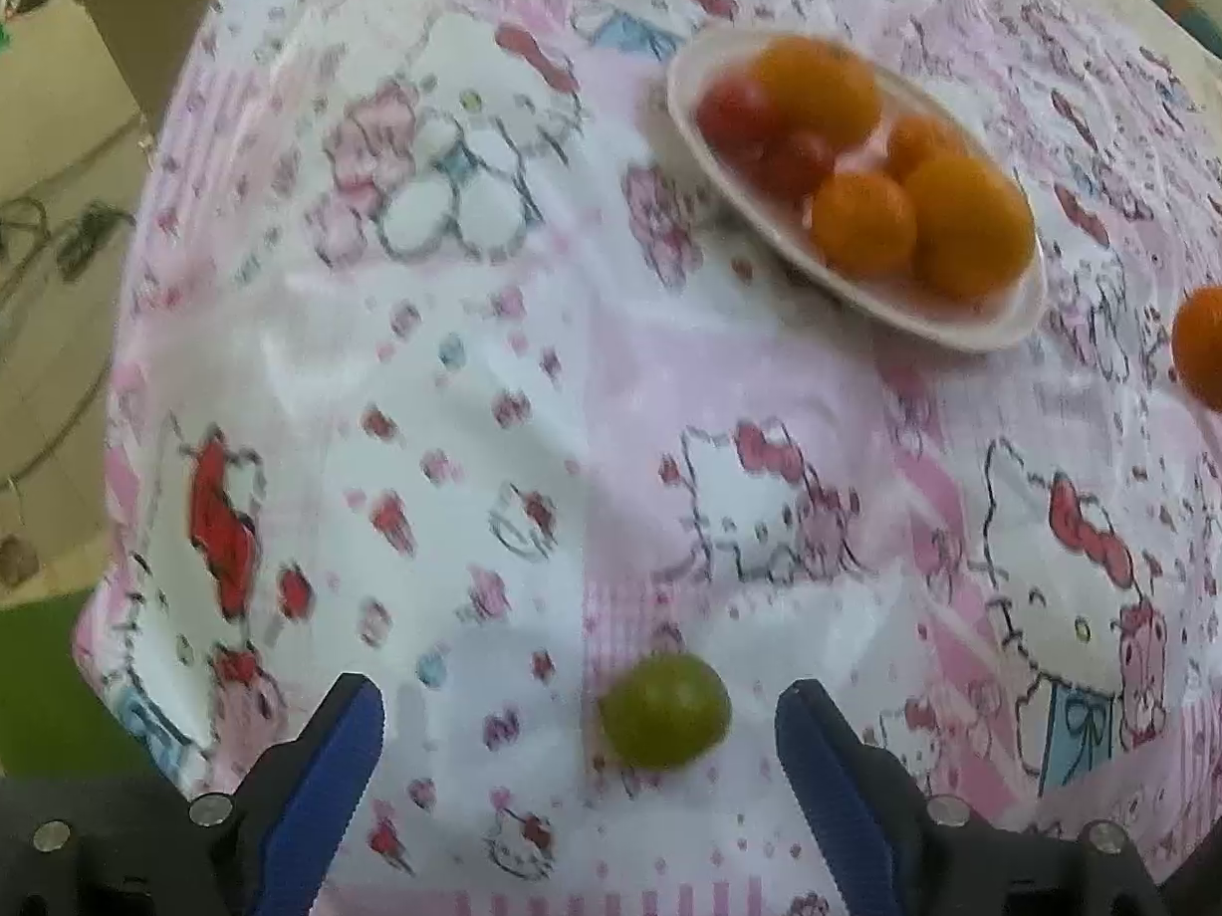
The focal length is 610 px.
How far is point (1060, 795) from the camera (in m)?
0.153
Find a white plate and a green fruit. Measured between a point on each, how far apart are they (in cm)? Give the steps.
White plate: at (997, 324), depth: about 20.4 cm
Green fruit: at (670, 710), depth: about 13.7 cm
Gap across the image: about 20.1 cm
Depth gap = 20.4 - 13.7 = 6.7 cm
Distance = sqrt(gap across the image^2 + depth gap^2) = sqrt(20.1^2 + 6.7^2) = 21.2 cm
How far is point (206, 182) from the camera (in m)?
0.207
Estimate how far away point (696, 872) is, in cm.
14.2
